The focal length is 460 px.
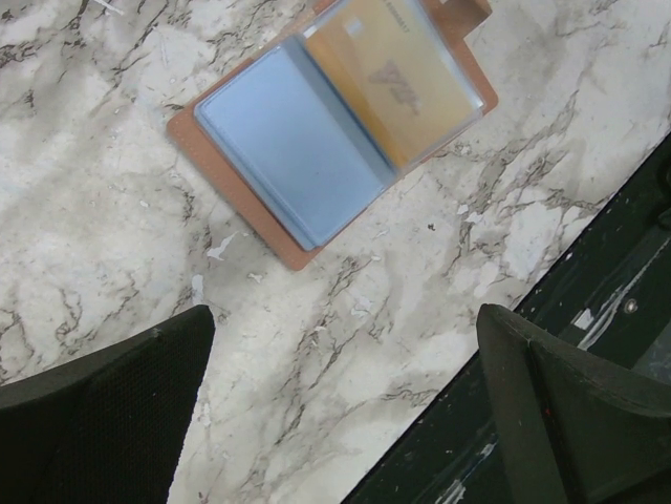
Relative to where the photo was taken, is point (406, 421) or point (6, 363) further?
point (406, 421)

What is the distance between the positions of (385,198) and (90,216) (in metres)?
0.16

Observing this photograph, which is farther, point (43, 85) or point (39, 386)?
point (43, 85)

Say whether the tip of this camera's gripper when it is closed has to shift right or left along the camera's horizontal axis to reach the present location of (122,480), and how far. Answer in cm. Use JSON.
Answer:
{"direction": "left", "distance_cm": 4.7}

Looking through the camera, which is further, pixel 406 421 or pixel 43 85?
pixel 406 421

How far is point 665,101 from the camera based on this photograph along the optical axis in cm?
32.5

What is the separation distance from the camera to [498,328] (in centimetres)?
12.4

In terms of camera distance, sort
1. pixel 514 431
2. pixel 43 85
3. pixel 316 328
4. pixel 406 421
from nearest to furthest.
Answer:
pixel 514 431 → pixel 43 85 → pixel 316 328 → pixel 406 421

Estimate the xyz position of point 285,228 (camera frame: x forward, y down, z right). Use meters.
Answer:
(0.258, -0.013, -0.027)

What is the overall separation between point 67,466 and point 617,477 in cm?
9.0

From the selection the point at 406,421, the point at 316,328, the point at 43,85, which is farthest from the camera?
the point at 406,421

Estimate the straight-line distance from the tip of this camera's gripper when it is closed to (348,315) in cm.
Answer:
13.6

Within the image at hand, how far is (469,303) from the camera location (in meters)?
0.31

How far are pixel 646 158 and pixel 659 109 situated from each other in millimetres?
37

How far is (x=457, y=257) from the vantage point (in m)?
0.30

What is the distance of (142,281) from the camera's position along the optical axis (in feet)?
0.82

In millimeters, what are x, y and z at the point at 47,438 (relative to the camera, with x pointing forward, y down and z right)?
(74, 29, -45)

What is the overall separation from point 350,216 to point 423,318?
9.0cm

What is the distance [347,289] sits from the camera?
28.1 cm

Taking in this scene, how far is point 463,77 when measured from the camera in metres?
0.25

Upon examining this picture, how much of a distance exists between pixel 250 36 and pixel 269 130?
52mm

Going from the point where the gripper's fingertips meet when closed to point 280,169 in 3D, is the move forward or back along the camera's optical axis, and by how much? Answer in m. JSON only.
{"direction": "forward", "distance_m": 0.096}

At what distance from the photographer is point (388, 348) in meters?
0.29

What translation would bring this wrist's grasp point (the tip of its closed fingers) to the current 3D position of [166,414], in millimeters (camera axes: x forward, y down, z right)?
(-33, 20, -46)

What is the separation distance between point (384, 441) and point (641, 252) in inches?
9.69

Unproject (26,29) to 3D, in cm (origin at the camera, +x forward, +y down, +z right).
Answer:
(21.9, -10.2, -14.1)

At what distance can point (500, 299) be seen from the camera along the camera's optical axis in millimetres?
313
